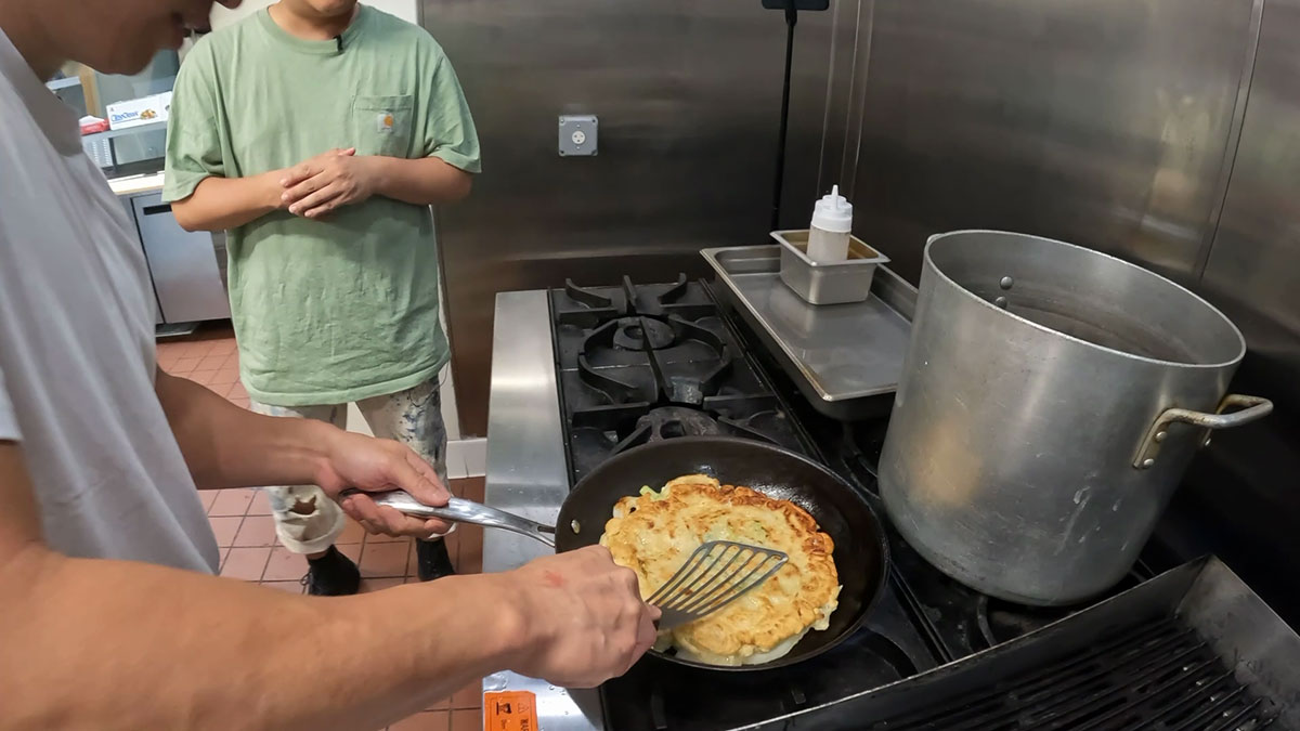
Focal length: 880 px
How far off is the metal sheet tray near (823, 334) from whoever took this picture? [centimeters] 112 centimeters
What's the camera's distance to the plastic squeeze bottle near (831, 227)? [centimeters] 115 centimeters
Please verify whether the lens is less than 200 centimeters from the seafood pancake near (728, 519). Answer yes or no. yes
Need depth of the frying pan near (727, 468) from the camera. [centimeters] 92 centimeters
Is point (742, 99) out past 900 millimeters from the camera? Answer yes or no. yes
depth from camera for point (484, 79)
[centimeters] 148 centimeters
